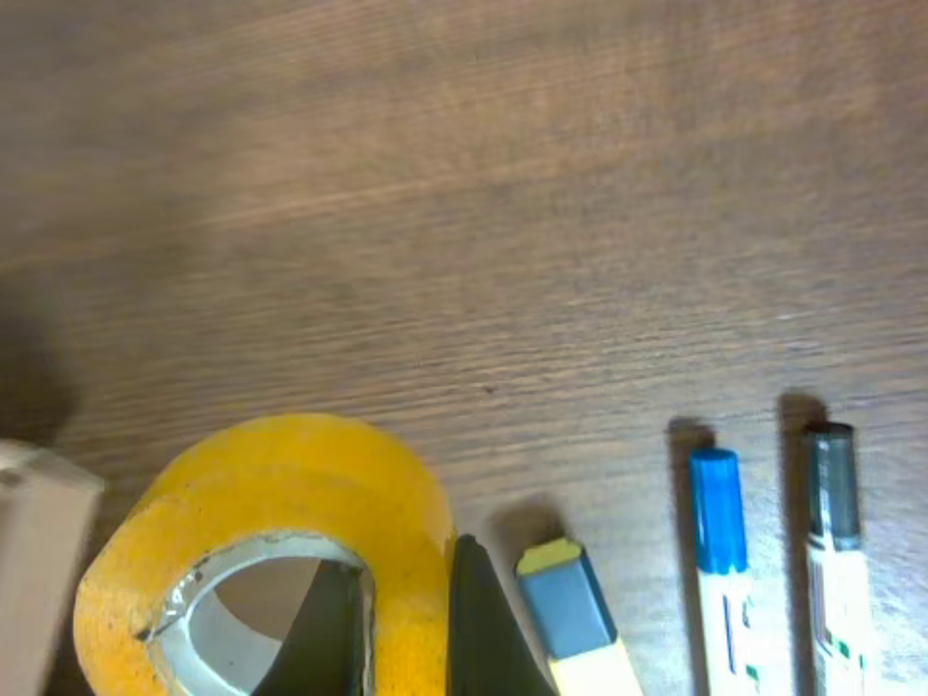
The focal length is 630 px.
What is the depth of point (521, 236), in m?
0.202
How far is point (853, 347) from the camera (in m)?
0.197
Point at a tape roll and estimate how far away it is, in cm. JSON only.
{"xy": [308, 480], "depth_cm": 8.0}
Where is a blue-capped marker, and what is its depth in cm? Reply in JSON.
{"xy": [725, 582], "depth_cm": 19.7}
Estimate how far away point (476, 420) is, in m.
0.212
